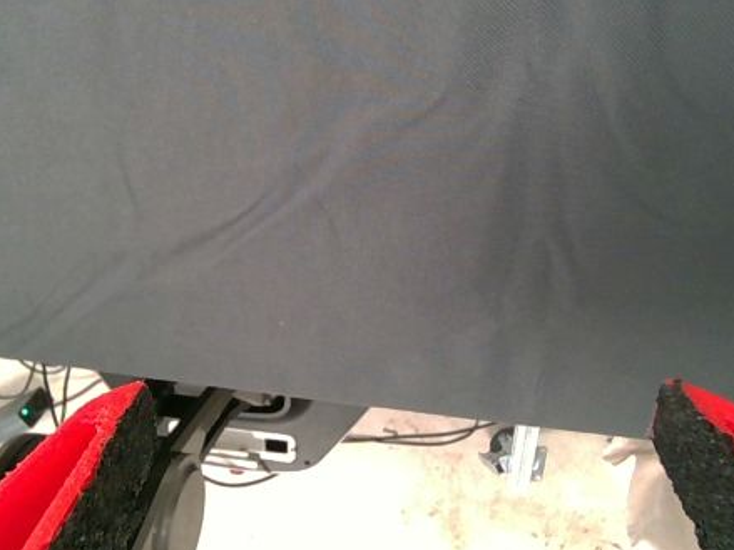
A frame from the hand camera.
Input: Distance of the spot at [387, 549] relative to the spot at [367, 308]?
a. 934 millimeters
b. 1685 millimeters
c. 3038 millimeters
Output: b.
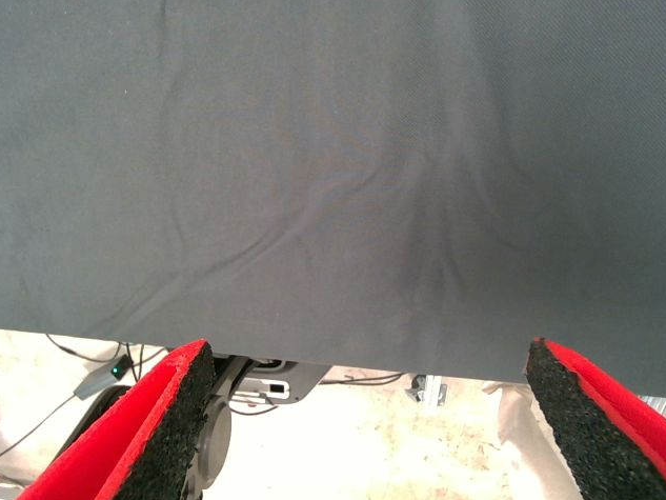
Input: Distance of the spot at [647, 203] relative to the spot at [273, 186]?
a. 203 millimeters
b. 106 millimeters
Output: a.
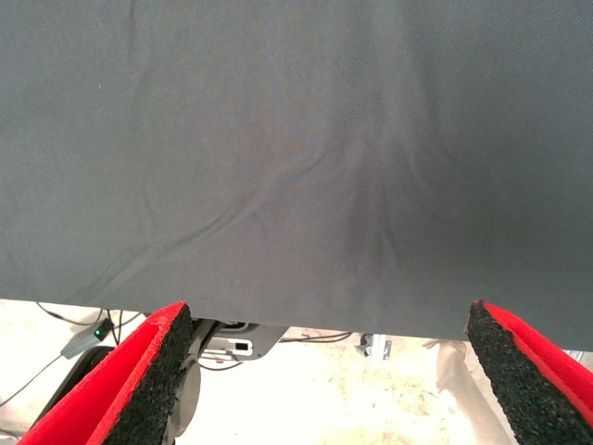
Input: Distance of the spot at [160, 129] relative to the spot at [291, 150]?
a. 82 millimeters
b. 382 millimeters
c. 177 millimeters
Output: a.
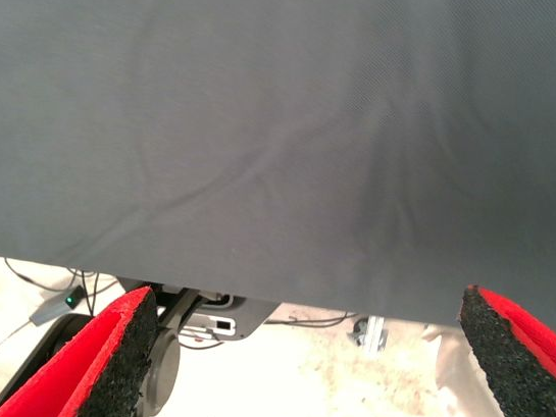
Input: Distance of the spot at [462, 185] relative to the spot at [205, 186]?
a. 261 millimeters
b. 154 millimeters
Output: b.
